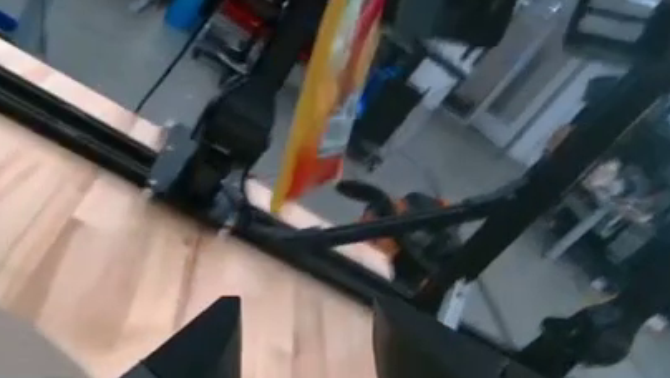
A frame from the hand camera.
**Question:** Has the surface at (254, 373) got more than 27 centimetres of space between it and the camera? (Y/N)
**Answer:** Y

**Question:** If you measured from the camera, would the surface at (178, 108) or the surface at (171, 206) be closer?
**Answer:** the surface at (171, 206)

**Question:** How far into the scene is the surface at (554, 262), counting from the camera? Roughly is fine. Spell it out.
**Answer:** five hundred nineteen centimetres

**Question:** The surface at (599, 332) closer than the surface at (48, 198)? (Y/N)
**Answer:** N

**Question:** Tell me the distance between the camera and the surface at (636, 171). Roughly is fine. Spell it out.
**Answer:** five hundred fourteen centimetres

